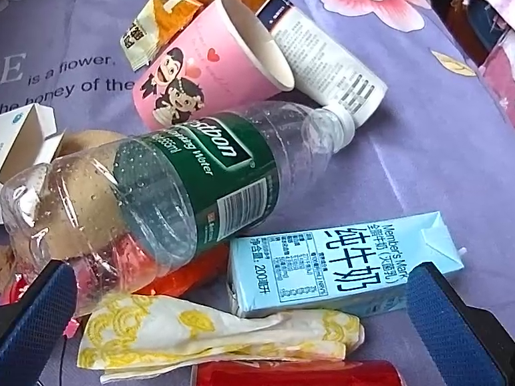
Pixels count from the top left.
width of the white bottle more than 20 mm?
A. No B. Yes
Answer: B
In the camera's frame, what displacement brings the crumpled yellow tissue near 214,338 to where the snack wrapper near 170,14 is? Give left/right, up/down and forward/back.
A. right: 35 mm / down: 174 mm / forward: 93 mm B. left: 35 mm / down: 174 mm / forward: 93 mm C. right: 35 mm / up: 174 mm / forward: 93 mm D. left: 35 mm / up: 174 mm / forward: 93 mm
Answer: D
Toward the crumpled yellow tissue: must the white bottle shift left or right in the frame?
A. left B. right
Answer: A
